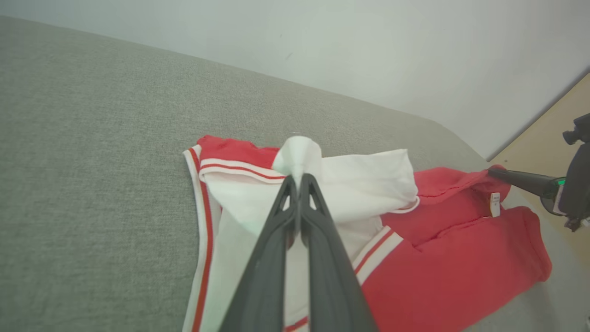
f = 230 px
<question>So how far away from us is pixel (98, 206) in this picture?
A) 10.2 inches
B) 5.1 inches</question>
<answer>B)</answer>
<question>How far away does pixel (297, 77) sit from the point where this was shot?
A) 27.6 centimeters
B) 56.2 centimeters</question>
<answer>B)</answer>
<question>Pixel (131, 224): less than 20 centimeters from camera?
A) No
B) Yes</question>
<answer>B)</answer>
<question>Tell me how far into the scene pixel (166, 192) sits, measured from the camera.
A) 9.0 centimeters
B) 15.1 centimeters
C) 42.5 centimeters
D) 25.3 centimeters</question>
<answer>B)</answer>
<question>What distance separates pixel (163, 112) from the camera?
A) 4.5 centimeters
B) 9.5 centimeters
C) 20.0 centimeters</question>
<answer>C)</answer>
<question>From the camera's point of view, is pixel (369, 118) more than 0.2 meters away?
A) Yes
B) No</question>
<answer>A)</answer>
